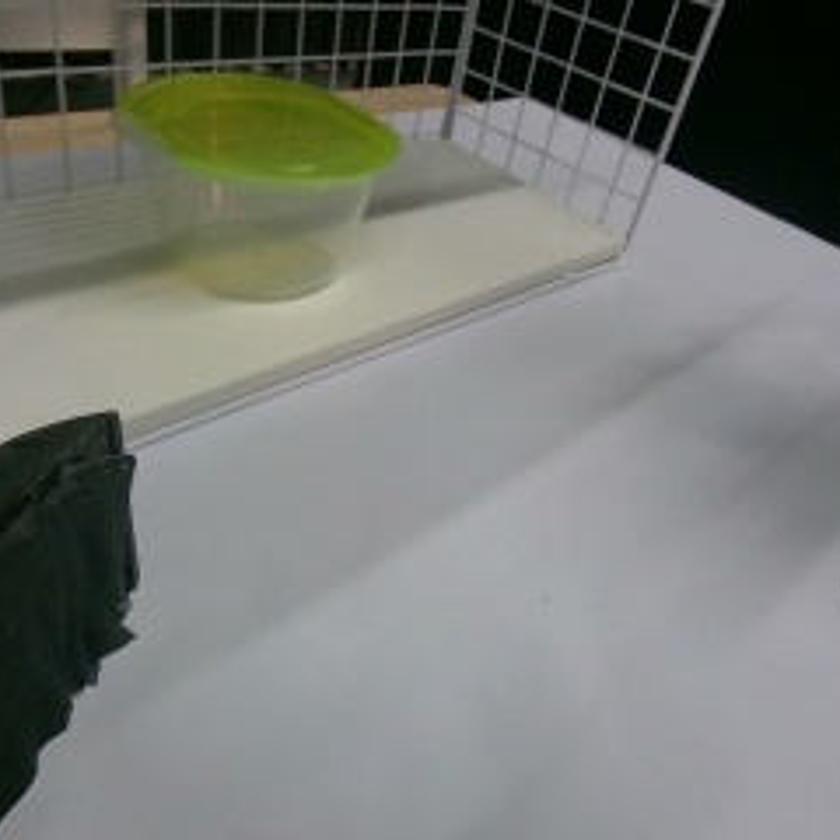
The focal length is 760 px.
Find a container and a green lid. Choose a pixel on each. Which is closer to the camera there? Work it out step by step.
Container: pixel (274, 211), depth ≈ 28.4 cm
Green lid: pixel (260, 131), depth ≈ 31.7 cm
Compare the depths: 28.4 < 31.7
Answer: container
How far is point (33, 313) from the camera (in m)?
0.277
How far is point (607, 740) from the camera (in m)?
0.209
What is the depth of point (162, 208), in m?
0.297
